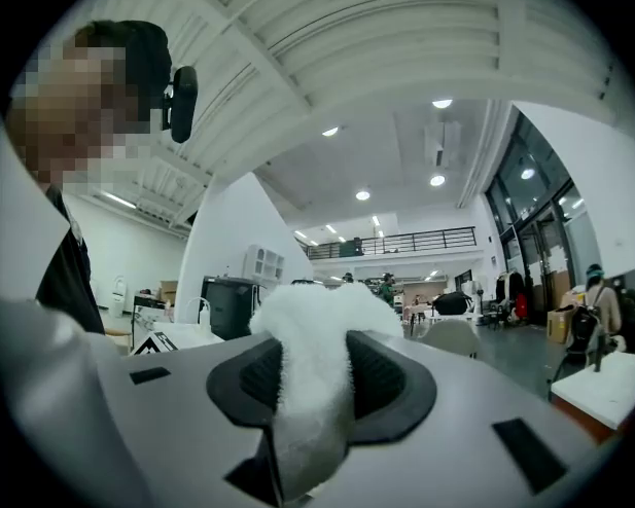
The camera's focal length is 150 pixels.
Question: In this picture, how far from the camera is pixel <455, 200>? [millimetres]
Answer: Approximately 5098 mm.

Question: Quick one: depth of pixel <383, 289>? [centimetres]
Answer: Looks like 350 cm.

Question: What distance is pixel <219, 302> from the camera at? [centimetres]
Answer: Close to 148 cm.

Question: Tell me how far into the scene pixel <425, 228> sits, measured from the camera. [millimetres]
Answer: Somewhere near 5741 mm.

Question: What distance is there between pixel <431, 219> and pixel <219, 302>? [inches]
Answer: 298 in or so.

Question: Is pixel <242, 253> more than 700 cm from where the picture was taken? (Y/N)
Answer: N

